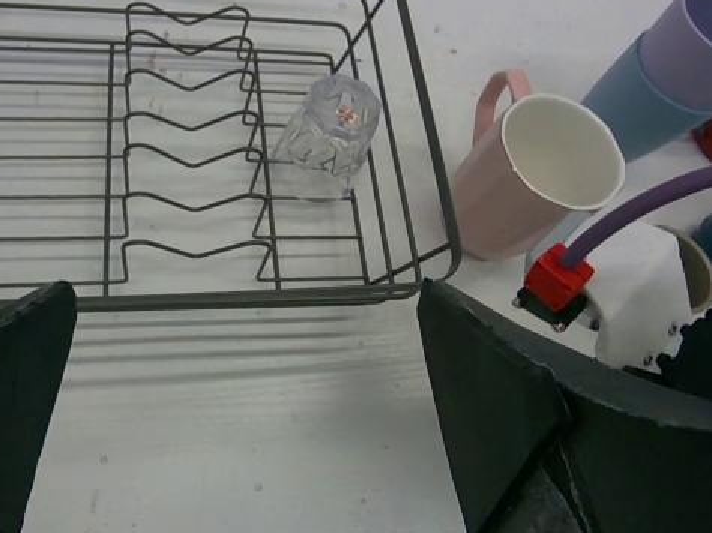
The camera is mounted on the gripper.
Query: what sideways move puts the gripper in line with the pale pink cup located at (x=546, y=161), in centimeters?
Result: right by 19.4 cm
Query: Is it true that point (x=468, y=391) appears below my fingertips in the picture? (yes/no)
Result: yes
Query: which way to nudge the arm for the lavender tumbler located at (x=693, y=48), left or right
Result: right
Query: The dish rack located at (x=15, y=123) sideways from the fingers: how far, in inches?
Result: left by 7.0 in
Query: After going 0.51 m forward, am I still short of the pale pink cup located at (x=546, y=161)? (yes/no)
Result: no
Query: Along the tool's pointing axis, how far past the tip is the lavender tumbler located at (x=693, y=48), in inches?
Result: roughly 9.8 in
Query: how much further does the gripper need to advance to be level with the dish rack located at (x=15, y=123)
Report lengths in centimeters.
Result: roughly 25.9 cm
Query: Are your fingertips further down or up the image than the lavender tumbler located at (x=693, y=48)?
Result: down
